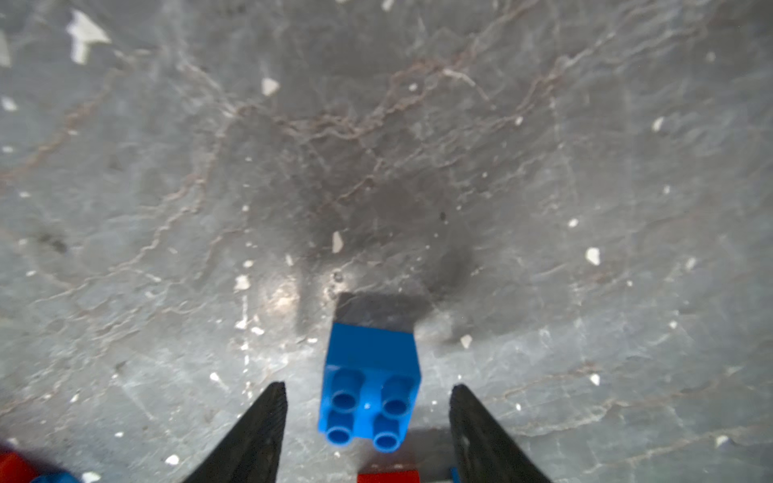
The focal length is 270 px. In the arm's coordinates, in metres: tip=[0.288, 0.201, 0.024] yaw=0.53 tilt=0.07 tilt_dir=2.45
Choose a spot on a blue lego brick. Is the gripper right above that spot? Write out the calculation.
Blue lego brick: at (371, 379)
Spot straight below the gripper: (373, 396)
Error right in the picture ≈ 0.000 m
Error up in the picture ≈ 0.013 m
Picture right, in the arm's axes = (cos(yaw), sin(yaw)) = (cos(0.53), sin(0.53)) = (0.863, 0.506)
Picture up, in the arm's axes = (-sin(yaw), cos(yaw)) = (-0.506, 0.863)
Move = error right × picture right + error up × picture up = 0.000 × (0.863, 0.506) + 0.013 × (-0.506, 0.863) = (-0.007, 0.011) m
Goal = tip + move = (0.288, 0.201) + (-0.007, 0.011) = (0.281, 0.212) m
Length of the move = √((-0.007)² + 0.011²) = 0.013 m
Lined up (within 0.02 m)? 0.013 < 0.02, so yes
